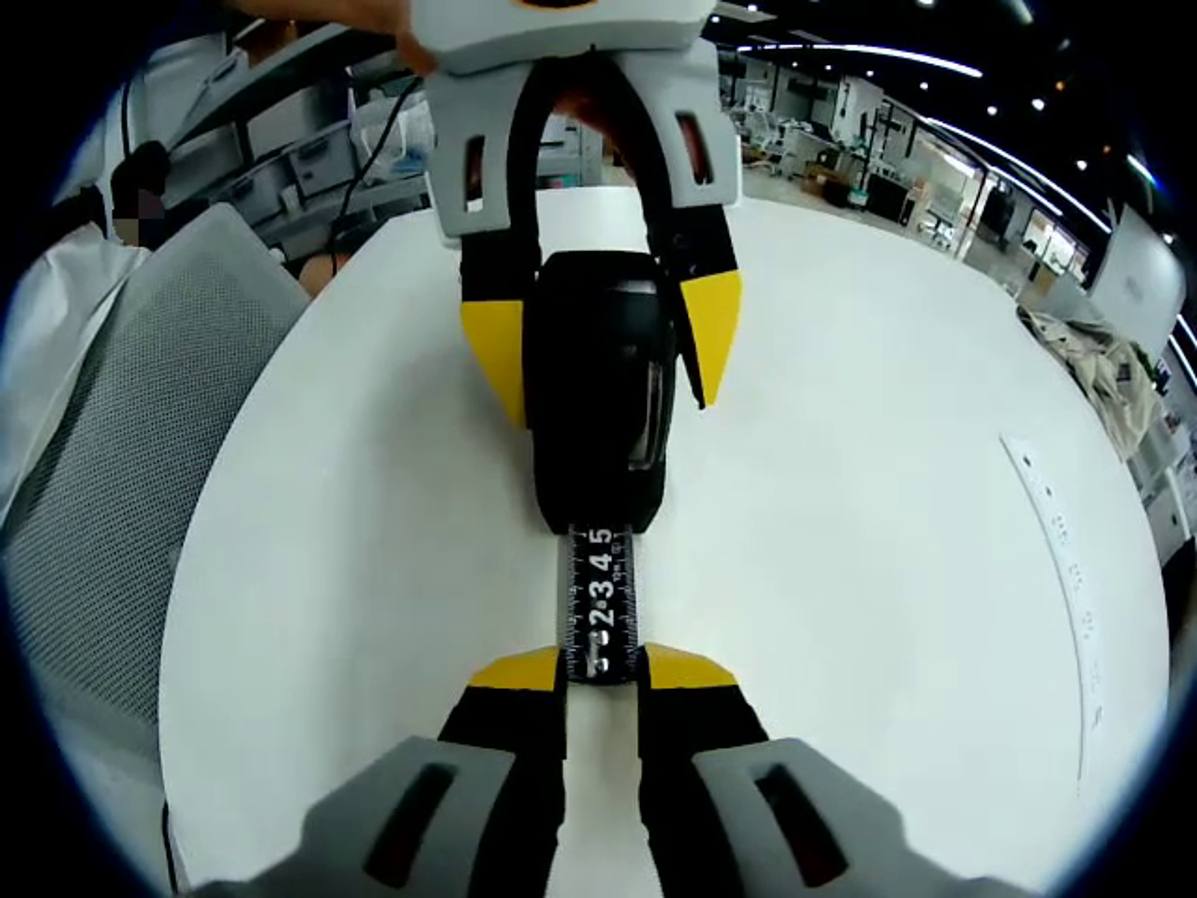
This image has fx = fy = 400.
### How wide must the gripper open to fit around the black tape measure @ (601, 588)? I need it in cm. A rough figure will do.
2

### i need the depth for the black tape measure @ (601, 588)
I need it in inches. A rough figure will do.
5

